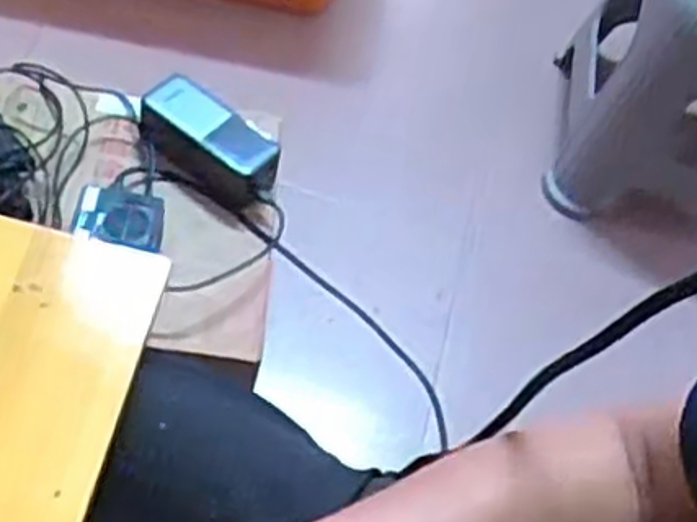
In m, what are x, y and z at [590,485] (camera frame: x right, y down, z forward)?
(0.088, 0.084, 0.391)

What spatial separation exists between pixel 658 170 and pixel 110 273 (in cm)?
94.6

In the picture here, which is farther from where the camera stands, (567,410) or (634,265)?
(634,265)

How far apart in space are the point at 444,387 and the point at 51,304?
0.753 metres

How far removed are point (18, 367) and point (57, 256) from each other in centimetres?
6.2

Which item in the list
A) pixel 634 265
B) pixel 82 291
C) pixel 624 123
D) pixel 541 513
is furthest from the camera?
pixel 634 265

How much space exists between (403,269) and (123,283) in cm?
67.9

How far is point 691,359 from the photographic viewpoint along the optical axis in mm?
1282

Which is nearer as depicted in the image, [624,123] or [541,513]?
[541,513]

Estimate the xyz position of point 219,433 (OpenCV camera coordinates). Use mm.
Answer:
(-71, 94, 534)

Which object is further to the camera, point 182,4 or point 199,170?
point 182,4

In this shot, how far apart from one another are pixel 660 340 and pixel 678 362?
3.8cm

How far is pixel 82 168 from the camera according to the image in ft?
2.854

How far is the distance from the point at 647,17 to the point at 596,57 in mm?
283

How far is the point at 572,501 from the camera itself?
0.387 metres

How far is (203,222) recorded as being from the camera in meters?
0.852

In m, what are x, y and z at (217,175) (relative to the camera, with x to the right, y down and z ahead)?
(-0.115, -0.075, 0.862)

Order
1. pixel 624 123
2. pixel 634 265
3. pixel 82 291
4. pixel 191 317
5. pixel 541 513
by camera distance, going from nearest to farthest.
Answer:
1. pixel 541 513
2. pixel 82 291
3. pixel 191 317
4. pixel 624 123
5. pixel 634 265

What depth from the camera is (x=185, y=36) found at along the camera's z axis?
1.565m

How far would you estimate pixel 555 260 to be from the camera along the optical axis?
1259 mm

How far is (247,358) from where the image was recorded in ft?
2.610

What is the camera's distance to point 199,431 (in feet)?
1.742

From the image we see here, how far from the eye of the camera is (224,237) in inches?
33.54
